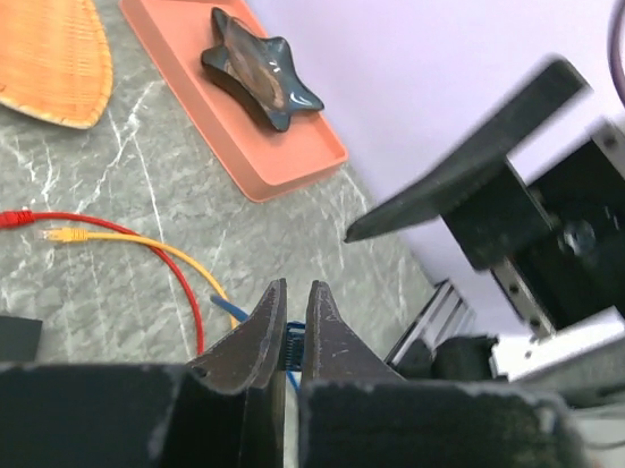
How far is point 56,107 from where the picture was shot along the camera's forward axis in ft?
1.451

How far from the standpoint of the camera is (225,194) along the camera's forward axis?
56.9 centimetres

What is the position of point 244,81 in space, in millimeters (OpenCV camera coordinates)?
(-93, -209, 610)

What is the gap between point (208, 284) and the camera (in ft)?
1.605

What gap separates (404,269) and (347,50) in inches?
15.80

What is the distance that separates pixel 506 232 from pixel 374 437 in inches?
8.53

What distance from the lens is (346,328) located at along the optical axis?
10.1 centimetres

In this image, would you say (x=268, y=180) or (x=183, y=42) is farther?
(x=183, y=42)

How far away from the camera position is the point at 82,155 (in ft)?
1.517

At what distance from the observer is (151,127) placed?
0.541 m

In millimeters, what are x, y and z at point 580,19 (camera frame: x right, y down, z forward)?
(369, -296, 601)

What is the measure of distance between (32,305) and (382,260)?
505 mm

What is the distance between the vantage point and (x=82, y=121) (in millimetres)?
431

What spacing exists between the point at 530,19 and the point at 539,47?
0.041 m

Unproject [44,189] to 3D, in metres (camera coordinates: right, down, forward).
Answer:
(-0.252, -0.042, 0.420)

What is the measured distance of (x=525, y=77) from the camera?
0.660 metres

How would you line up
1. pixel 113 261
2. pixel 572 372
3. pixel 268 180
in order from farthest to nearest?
1. pixel 268 180
2. pixel 113 261
3. pixel 572 372

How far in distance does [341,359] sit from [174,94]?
1.913 ft

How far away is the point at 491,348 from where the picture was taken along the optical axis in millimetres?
511

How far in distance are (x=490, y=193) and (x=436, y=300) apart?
57.9 centimetres

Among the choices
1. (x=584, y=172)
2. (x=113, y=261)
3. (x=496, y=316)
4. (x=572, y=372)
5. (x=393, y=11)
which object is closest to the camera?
(x=572, y=372)

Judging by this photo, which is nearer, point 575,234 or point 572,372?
point 572,372

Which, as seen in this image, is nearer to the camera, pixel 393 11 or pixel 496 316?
pixel 393 11
